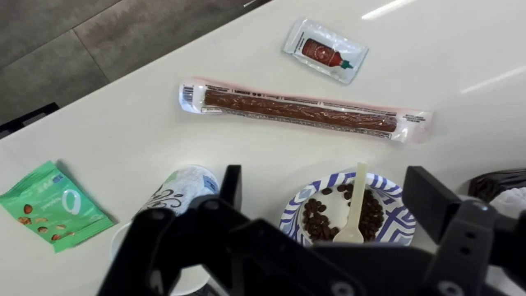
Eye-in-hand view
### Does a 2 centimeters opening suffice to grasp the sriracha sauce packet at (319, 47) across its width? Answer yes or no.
No.

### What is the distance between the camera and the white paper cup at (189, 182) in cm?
Approx. 30.3 centimeters.

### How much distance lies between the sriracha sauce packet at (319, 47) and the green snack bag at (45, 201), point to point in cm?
Approx. 34.5 centimeters.

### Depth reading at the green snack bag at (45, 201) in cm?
Approx. 34.5 centimeters.

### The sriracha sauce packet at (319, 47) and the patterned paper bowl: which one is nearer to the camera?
The sriracha sauce packet.

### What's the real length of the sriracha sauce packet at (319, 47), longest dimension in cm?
Approx. 7.4 centimeters.

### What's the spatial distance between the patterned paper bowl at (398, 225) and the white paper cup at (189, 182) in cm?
Approx. 23.7 centimeters.

